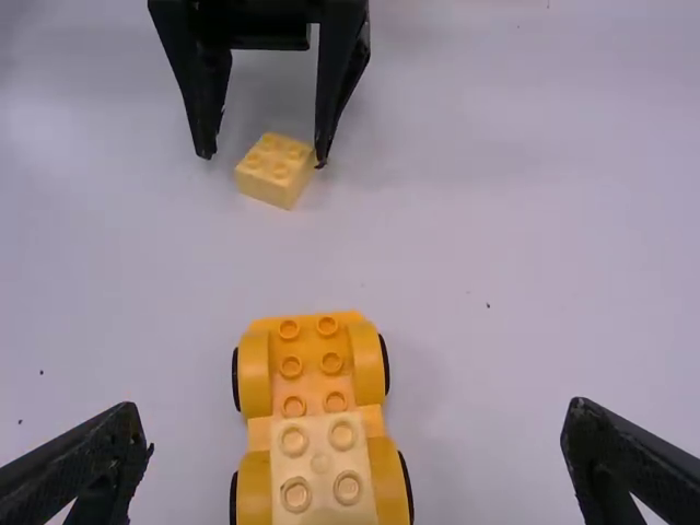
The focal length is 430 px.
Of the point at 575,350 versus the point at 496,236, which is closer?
the point at 575,350

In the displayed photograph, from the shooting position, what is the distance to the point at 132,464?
91mm

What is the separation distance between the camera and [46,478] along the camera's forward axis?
6.6cm

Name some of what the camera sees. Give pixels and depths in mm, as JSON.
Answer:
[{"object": "yellow car", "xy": [312, 378], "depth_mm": 168}, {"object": "pale block", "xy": [318, 470], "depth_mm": 133}]

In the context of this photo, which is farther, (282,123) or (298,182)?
(282,123)

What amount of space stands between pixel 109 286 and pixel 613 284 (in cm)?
25.9

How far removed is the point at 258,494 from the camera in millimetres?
134

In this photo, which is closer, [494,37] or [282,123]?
[282,123]

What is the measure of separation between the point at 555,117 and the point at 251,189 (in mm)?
222

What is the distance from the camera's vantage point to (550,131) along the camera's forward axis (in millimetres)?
296

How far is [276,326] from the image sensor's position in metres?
0.179

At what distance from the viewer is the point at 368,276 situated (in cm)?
22.1

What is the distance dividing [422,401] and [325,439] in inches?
2.45

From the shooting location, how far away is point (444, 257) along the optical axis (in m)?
0.231

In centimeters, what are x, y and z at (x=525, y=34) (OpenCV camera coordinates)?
(15.0, -20.1, 36.6)

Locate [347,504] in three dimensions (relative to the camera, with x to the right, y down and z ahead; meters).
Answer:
(-0.001, 0.072, 0.129)

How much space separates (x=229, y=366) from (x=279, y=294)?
0.042 metres

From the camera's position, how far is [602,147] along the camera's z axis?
0.291 meters
